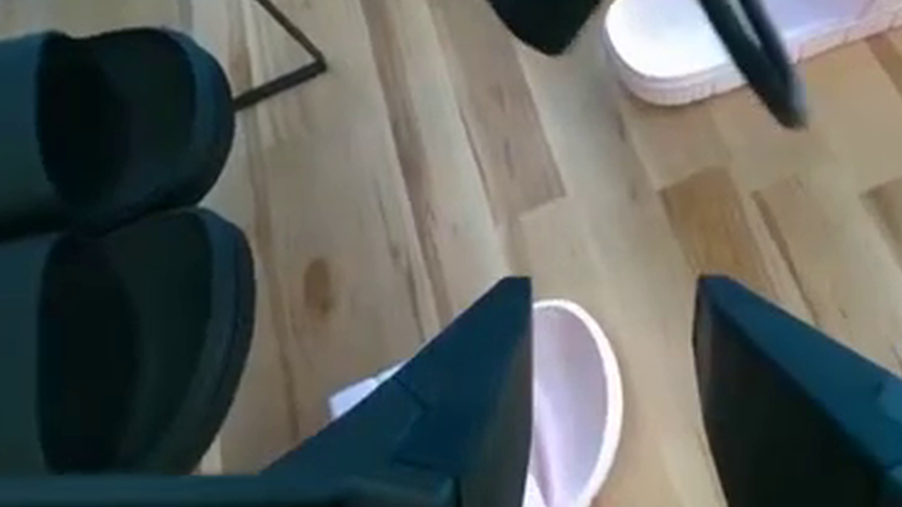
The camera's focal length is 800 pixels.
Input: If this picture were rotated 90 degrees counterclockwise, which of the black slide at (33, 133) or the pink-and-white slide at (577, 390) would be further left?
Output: the black slide
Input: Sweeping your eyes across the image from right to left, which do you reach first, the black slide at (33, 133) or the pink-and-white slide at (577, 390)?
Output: the pink-and-white slide
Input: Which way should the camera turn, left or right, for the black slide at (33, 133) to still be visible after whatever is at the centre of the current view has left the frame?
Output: left
